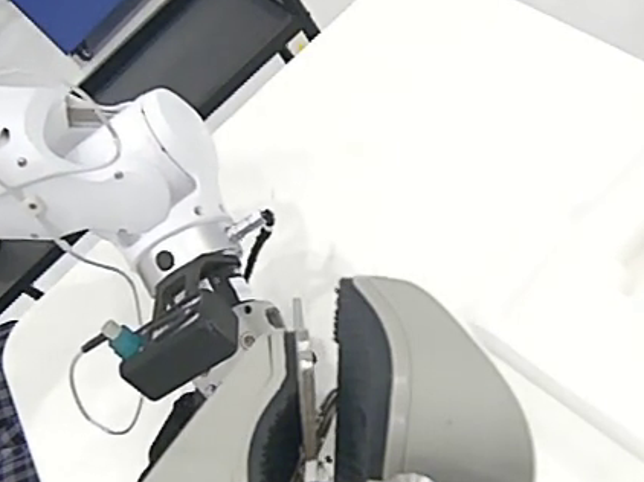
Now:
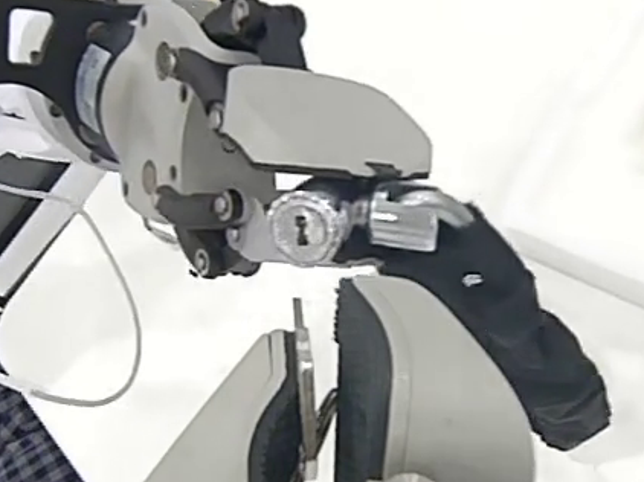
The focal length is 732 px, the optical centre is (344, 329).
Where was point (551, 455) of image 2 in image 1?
out of view
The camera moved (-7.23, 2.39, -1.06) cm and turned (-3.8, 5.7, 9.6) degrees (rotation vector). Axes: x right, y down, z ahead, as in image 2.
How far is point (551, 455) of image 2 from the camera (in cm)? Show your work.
Same point in image 1: out of view, so can't triangulate
Depth: about 46.7 cm
